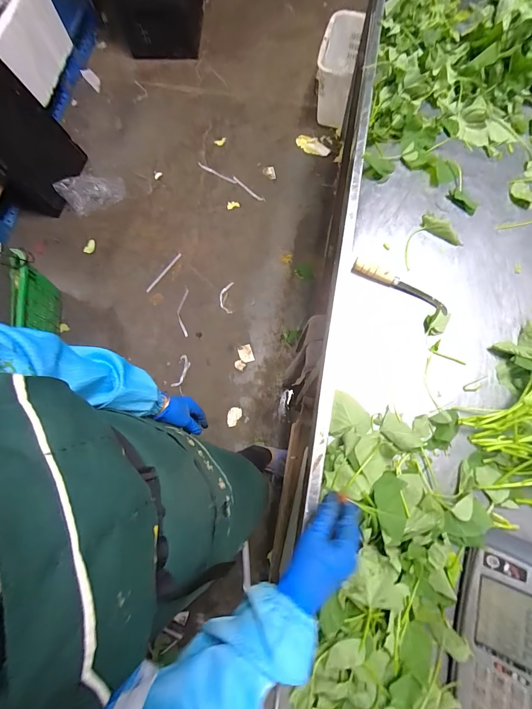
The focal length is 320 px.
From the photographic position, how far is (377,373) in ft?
1.994

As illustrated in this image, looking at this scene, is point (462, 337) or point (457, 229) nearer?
point (462, 337)

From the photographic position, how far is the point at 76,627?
0.601 ft

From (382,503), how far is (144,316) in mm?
1337

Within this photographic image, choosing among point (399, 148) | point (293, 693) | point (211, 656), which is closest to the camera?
point (211, 656)

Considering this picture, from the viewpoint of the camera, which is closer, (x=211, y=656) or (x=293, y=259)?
(x=211, y=656)

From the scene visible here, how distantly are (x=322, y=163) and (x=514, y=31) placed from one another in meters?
1.006

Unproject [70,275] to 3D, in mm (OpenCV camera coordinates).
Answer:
(-954, -385, 1539)

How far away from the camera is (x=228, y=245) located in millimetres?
1541

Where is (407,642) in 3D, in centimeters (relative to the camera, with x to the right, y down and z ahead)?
(20.6, 41.8, 45.8)

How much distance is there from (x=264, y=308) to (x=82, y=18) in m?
1.924

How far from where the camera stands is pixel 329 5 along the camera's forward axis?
6.242 feet

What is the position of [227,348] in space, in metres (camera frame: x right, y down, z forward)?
(-0.175, -0.028, 1.419)

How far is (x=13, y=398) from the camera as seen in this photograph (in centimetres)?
22.1

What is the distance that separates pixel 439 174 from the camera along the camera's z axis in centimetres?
69.9

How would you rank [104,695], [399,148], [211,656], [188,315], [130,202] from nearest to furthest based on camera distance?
[104,695] < [211,656] < [399,148] < [188,315] < [130,202]

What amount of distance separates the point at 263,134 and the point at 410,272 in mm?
1401

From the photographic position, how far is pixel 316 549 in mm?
379

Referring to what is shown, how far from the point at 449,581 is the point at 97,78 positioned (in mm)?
2646

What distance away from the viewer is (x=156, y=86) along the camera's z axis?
1.865 meters

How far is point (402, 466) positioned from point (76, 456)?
50.2 centimetres

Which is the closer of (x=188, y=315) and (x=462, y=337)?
(x=462, y=337)

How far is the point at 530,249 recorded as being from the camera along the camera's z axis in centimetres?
65.8
